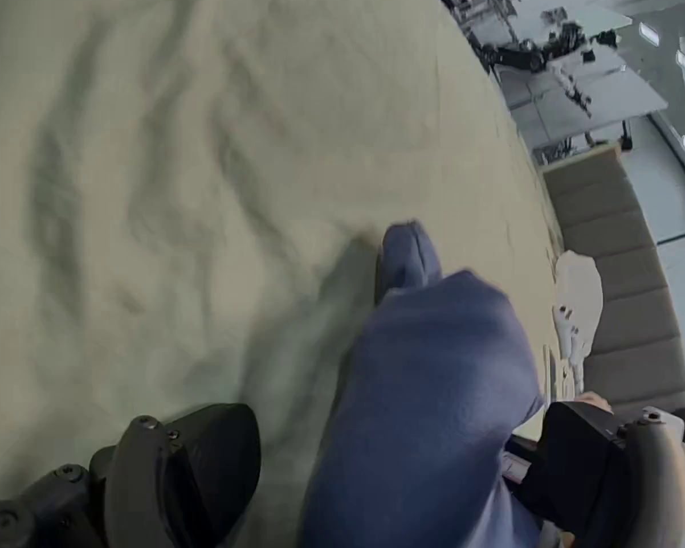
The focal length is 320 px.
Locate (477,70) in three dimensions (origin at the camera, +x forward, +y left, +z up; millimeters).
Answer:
(678, -333, 533)

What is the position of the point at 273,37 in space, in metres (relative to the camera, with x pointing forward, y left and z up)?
(0.147, 0.044, 0.129)

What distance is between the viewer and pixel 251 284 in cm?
11.5

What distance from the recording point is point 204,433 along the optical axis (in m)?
0.072

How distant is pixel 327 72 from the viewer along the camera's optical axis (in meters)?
0.177

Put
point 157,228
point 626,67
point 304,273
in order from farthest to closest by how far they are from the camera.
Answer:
point 626,67
point 304,273
point 157,228

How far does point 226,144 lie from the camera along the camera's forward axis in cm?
11.7

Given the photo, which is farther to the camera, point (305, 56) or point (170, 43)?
point (305, 56)

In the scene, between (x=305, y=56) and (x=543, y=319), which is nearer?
(x=305, y=56)

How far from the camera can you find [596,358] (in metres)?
0.723

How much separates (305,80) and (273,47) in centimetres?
2.7

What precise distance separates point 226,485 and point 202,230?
3.10 inches

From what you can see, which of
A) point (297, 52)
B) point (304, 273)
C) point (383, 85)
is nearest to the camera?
point (304, 273)

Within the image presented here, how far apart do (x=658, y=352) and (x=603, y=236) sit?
444 mm

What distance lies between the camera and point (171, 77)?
10.1 cm

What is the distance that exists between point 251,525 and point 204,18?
20.7cm

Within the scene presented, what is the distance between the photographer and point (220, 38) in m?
0.120

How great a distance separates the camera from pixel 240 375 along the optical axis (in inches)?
4.07

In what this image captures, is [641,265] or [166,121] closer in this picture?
[166,121]

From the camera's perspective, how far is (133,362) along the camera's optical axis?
7.9cm

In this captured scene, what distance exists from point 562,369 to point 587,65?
12.613 feet

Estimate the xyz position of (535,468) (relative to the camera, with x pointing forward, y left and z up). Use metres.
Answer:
(0.163, -0.121, -0.133)

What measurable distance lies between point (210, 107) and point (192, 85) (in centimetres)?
1.2
